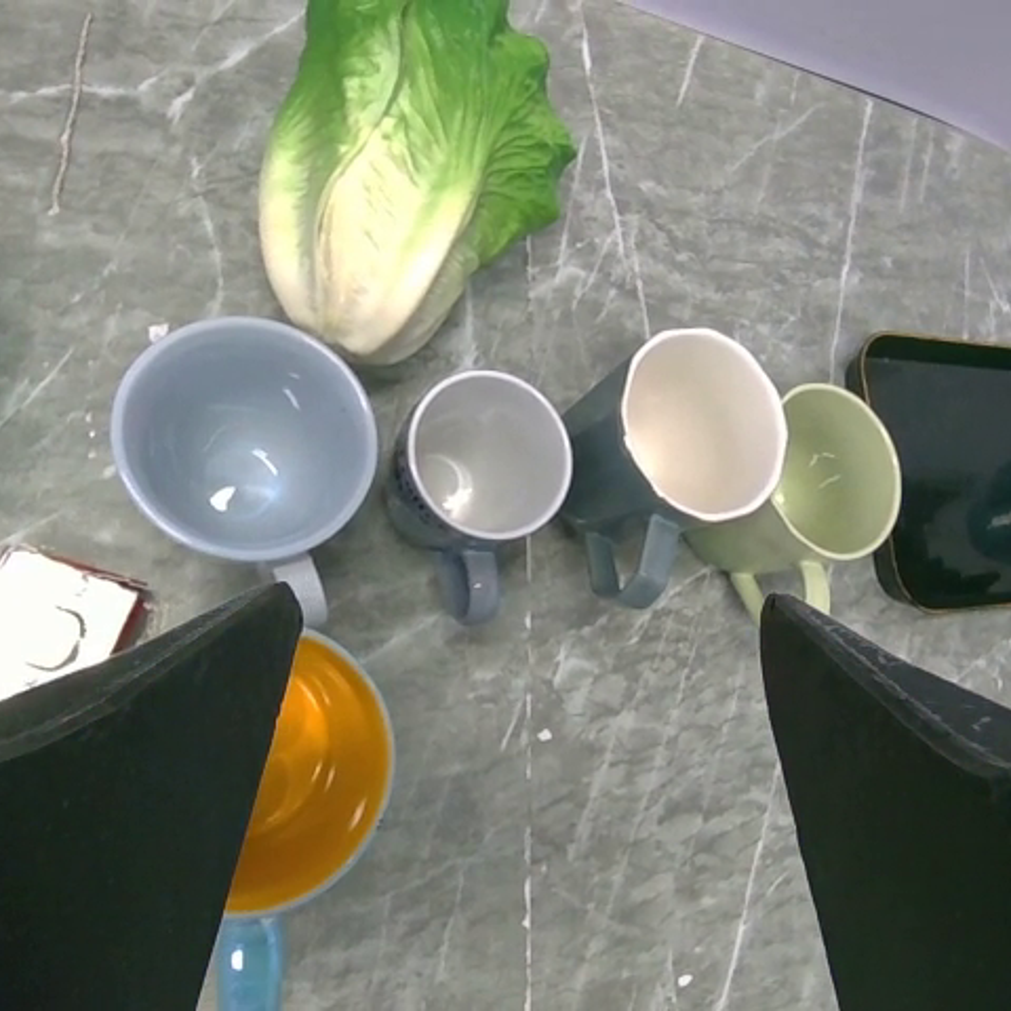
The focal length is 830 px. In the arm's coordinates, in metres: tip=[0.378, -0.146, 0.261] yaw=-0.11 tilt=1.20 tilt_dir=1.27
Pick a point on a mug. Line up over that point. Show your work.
Mug: at (679, 437)
Spot straight below the gripper: (360, 665)
Offset right in the image ≈ 0.151 m
Offset up in the image ≈ 0.118 m
Image right, in the arm's axes = (cos(yaw), sin(yaw)) = (cos(-0.11), sin(-0.11)) = (0.994, -0.110)
Image up, in the arm's axes = (-sin(yaw), cos(yaw)) = (0.110, 0.994)
Move = offset right × image right + offset up × image up = 0.151 × (0.994, -0.110) + 0.118 × (0.110, 0.994) = (0.163, 0.101) m
Target = tip + move = (0.378, -0.146) + (0.163, 0.101) = (0.541, -0.045) m
Distance to move = √(0.163² + 0.101²) = 0.192 m
Already lined up (within 0.02 m)? 0.192 ≥ 0.02, so no
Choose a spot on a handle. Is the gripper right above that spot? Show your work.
Handle: at (647, 584)
Spot straight below the gripper: (360, 665)
Offset right in the image ≈ 0.115 m
Offset up in the image ≈ 0.039 m
Image right, in the arm's axes = (cos(yaw), sin(yaw)) = (cos(-0.11), sin(-0.11)) = (0.994, -0.110)
Image up, in the arm's axes = (-sin(yaw), cos(yaw)) = (0.110, 0.994)
Move = offset right × image right + offset up × image up = 0.115 × (0.994, -0.110) + 0.039 × (0.110, 0.994) = (0.119, 0.026) m
Target = tip + move = (0.378, -0.146) + (0.119, 0.026) = (0.497, -0.120) m
Distance to move = √(0.119² + 0.026²) = 0.122 m
Lined up (within 0.02 m)? 0.122 ≥ 0.02, so no
